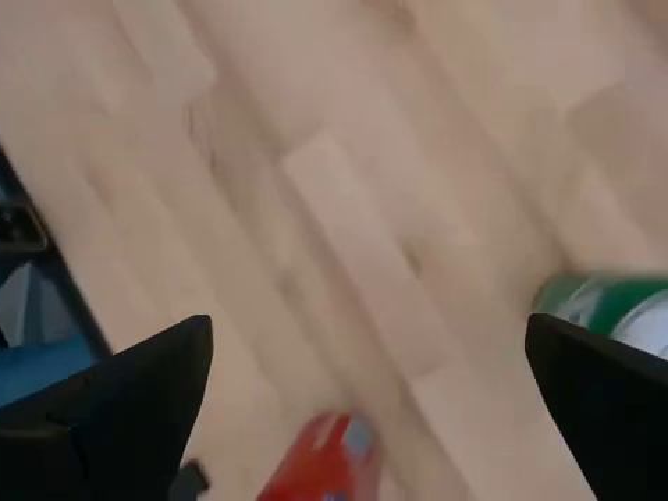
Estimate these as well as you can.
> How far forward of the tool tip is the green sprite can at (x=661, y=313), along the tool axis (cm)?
6.5 cm.
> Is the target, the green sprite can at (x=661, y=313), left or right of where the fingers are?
Right.
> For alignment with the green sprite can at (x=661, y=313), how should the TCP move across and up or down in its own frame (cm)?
12.3 cm to the right, 3.1 cm down.
